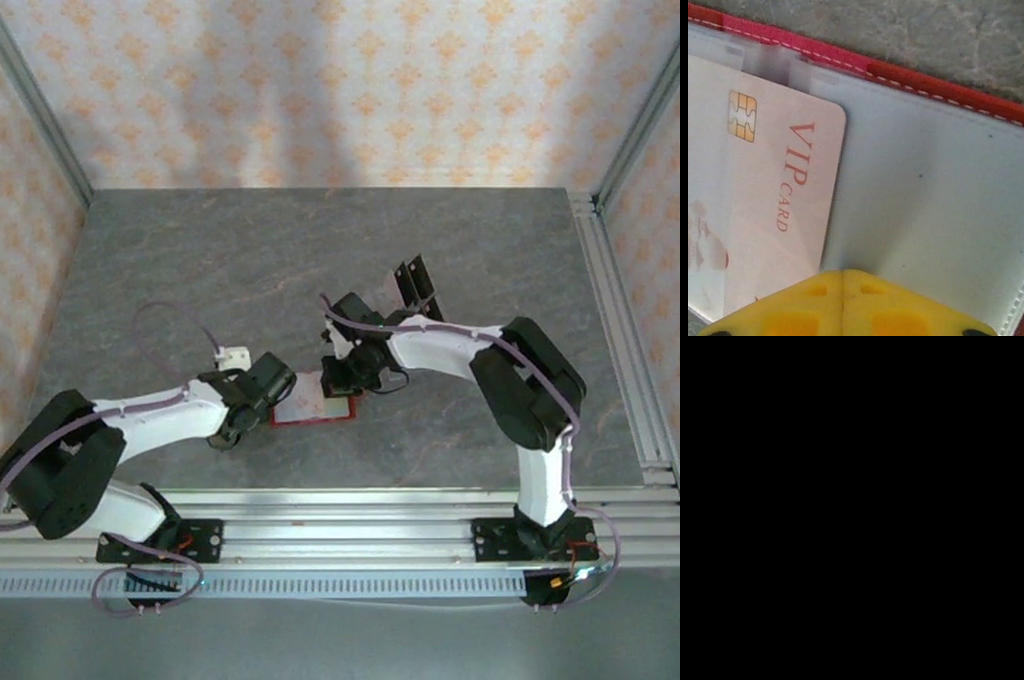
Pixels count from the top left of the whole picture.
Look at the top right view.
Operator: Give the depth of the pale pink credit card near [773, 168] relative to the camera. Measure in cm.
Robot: I'd say 9.9 centimetres.
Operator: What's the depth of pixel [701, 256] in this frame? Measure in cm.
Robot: About 12.7 centimetres.
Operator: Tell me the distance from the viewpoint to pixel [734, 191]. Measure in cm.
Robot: 10.8 centimetres.
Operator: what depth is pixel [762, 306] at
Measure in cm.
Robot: It's 7.4 centimetres away.
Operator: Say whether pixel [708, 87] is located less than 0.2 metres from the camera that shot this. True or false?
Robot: true
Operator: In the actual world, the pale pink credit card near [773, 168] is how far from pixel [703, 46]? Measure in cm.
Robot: Estimated: 3.8 centimetres.
